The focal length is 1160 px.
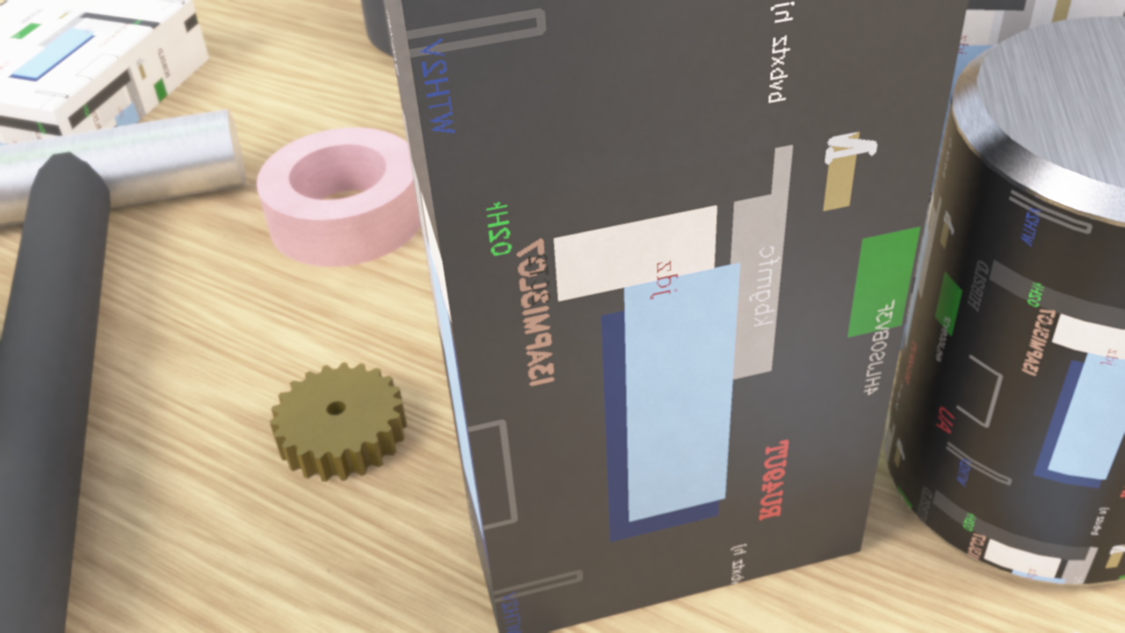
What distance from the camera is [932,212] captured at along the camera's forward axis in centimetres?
24.7

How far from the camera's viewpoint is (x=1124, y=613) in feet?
0.865

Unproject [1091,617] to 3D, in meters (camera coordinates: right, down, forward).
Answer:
(0.120, 0.068, 0.263)

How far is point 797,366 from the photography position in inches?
9.04

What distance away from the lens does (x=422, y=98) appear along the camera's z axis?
170mm

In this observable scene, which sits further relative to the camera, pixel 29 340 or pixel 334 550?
pixel 29 340

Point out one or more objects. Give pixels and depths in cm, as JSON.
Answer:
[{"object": "gear", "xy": [338, 421], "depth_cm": 30.8}]

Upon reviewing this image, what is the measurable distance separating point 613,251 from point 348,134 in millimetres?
220

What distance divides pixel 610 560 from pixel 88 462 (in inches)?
6.00

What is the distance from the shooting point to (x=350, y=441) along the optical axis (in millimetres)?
303

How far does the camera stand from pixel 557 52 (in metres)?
0.171

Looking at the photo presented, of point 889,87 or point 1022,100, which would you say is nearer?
point 889,87

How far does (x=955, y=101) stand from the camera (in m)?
0.231

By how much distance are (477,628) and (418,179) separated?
11.7 cm

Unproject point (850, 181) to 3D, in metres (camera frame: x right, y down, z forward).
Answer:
(0.050, -0.024, 0.202)

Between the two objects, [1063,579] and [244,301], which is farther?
[244,301]

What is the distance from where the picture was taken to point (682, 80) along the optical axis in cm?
17.9

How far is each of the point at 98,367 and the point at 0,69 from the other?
0.491 ft
